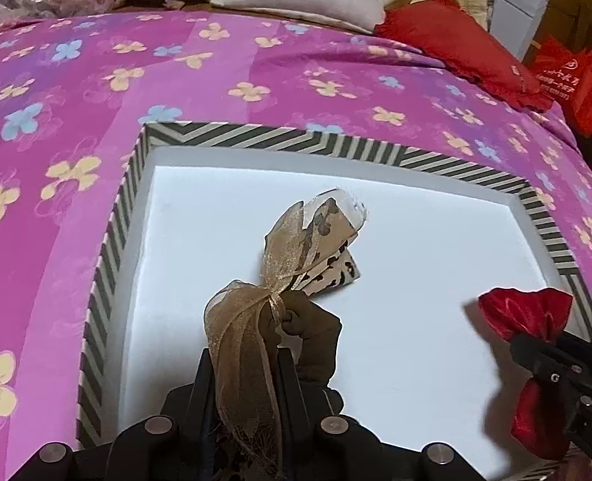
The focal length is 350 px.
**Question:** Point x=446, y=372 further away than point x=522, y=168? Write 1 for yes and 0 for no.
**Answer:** 0

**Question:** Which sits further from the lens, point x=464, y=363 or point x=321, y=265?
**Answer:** point x=464, y=363

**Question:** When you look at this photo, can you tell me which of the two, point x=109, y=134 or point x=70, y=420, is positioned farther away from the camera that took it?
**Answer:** point x=109, y=134

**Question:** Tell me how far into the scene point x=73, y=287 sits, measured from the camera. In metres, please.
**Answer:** 0.155 m

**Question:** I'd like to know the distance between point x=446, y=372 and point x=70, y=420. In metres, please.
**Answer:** 0.195 m

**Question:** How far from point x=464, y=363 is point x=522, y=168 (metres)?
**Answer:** 0.326 m

